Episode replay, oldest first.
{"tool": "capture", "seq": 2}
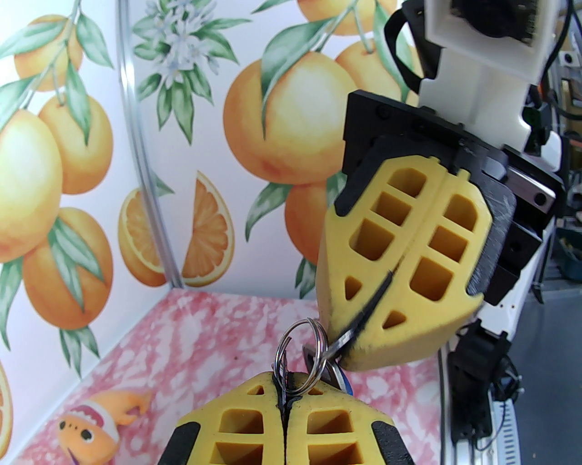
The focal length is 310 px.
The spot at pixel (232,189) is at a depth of twenty-eight inches.
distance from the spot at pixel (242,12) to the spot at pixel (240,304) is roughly twenty-seven inches
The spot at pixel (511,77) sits three inches from the camera.
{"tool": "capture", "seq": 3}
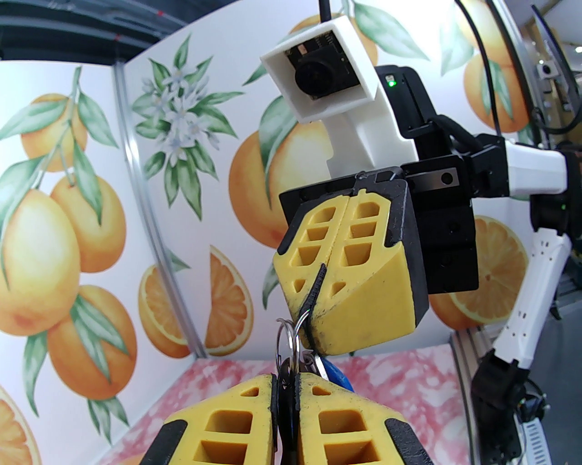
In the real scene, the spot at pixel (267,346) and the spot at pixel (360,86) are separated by thirty-one inches, point to point.
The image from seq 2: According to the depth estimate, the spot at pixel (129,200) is twenty-nine inches from the camera.
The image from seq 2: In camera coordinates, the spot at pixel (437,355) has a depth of nineteen inches.
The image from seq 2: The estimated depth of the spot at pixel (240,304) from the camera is twenty-nine inches.
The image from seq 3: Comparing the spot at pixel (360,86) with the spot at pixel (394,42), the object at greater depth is the spot at pixel (394,42).
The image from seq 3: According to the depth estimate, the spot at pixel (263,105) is twenty-five inches from the camera.
